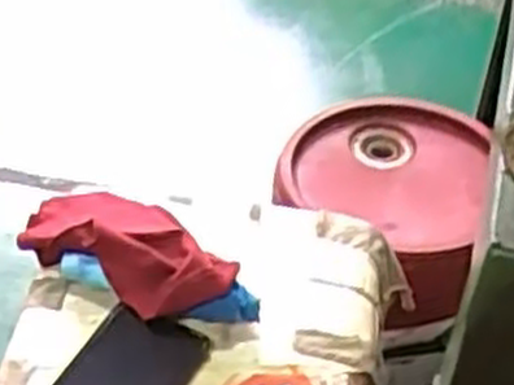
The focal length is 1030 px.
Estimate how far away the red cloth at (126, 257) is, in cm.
75.3
